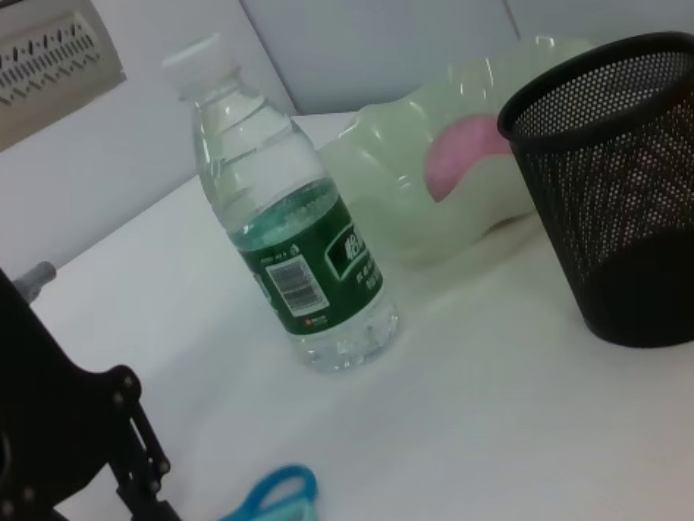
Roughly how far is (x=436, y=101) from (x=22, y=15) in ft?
1.241

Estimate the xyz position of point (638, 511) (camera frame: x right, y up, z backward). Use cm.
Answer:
(9.7, -8.4, -29.8)

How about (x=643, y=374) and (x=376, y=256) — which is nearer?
(x=643, y=374)

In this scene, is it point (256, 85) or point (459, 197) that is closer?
point (459, 197)

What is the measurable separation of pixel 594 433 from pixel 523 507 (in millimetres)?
42

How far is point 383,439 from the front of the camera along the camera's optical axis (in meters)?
0.399

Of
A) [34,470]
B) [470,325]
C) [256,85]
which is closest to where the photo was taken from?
[34,470]

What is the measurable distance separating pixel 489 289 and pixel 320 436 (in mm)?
120

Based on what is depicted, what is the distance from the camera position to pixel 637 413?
1.112 ft

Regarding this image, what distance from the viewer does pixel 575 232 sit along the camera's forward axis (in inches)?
13.98

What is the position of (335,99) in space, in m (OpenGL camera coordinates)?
(-0.012, 0.172, -0.943)

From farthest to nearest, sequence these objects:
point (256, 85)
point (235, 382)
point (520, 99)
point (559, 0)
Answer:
point (256, 85), point (559, 0), point (235, 382), point (520, 99)

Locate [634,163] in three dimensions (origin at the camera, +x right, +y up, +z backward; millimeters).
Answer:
(107, 36, -329)

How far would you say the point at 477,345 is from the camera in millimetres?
428

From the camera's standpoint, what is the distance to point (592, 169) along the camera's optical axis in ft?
1.093

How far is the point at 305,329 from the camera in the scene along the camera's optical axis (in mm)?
454

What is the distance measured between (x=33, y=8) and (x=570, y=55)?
0.359 meters

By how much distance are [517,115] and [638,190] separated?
0.069m

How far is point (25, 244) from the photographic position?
897mm

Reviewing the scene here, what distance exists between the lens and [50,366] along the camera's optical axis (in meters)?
0.347

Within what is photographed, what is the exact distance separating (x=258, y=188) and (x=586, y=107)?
153mm

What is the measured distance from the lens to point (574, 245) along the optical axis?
36.1cm
